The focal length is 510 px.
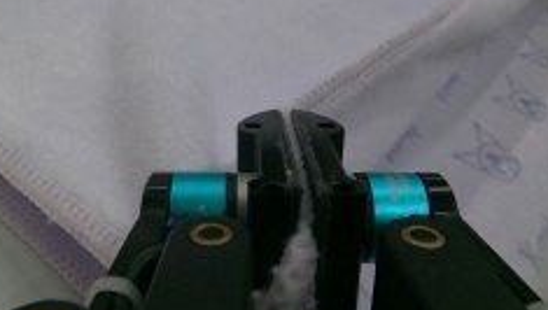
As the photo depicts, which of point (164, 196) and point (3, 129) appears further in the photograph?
point (3, 129)

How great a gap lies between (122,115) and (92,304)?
0.330 ft

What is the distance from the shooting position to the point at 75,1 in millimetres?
189

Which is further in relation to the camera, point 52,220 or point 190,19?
point 190,19

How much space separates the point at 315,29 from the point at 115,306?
0.588ft

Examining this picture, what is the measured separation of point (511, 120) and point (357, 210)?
0.595ft

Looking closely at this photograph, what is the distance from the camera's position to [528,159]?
0.218 meters

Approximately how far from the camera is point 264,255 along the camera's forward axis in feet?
0.273

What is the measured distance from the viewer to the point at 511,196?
0.657 ft

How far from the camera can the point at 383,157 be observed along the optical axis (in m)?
0.193

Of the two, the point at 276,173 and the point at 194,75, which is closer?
the point at 276,173

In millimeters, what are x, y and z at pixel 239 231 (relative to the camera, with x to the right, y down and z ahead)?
(-5, 11, 74)

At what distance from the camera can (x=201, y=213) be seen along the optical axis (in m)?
0.085

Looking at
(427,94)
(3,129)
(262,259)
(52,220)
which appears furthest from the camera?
(427,94)

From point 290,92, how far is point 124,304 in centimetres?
13.0

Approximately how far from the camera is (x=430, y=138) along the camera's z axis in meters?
0.209

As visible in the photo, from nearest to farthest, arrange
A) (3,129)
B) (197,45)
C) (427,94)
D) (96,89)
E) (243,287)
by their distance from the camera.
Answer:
1. (243,287)
2. (3,129)
3. (96,89)
4. (197,45)
5. (427,94)

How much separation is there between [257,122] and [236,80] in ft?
0.276

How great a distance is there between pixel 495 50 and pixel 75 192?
0.784ft

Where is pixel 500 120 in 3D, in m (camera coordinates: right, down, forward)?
(0.100, -0.016, 0.231)

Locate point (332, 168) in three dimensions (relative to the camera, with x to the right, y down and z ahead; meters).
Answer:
(0.010, 0.002, 0.088)

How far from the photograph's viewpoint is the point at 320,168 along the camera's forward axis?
0.088 metres

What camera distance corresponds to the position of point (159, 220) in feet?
0.271
